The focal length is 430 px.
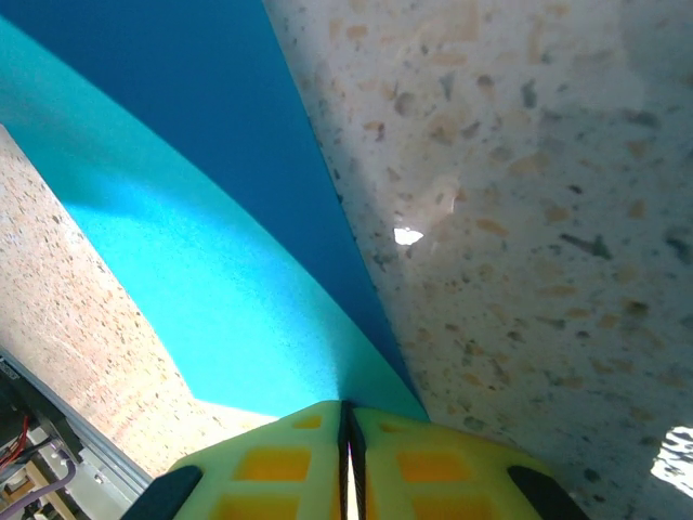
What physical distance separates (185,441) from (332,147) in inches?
6.54

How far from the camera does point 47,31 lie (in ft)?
0.290

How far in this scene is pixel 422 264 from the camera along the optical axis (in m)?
0.062

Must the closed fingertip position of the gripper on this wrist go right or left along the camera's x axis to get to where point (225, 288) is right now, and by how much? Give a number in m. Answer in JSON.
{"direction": "left", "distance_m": 0.029}

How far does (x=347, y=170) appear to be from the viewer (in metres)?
0.062

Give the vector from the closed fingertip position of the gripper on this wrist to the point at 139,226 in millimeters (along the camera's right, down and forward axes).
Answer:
(-55, -44, 15)

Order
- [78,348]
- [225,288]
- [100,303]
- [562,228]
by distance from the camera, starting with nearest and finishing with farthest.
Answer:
1. [562,228]
2. [225,288]
3. [100,303]
4. [78,348]

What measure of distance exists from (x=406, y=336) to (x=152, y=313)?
0.093 metres

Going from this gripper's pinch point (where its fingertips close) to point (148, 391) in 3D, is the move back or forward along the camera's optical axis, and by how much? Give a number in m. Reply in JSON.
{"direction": "forward", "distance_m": 0.084}

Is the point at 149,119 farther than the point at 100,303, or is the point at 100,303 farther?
the point at 100,303

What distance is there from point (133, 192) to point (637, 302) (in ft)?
0.332

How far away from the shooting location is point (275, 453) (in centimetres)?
6.8

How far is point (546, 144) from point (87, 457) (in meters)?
0.466

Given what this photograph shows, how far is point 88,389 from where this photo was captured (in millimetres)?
251

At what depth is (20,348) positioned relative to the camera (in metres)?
0.330

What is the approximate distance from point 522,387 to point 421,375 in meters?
0.017

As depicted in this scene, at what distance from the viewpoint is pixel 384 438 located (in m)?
0.071

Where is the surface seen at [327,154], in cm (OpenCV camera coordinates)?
(-0.3, -1.6, 6.2)

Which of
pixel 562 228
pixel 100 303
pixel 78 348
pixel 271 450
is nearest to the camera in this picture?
pixel 562 228

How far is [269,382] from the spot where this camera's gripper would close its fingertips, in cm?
2.6

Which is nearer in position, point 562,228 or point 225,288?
point 562,228

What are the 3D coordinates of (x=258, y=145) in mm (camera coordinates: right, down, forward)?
(-15, -19, 69)

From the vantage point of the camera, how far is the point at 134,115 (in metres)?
0.085

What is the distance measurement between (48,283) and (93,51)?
14.5cm

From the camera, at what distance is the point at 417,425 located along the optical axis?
0.076 metres

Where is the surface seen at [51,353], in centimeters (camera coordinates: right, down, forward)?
(-18.5, 5.6, 26.2)

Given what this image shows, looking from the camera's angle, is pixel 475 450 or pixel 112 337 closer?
pixel 475 450
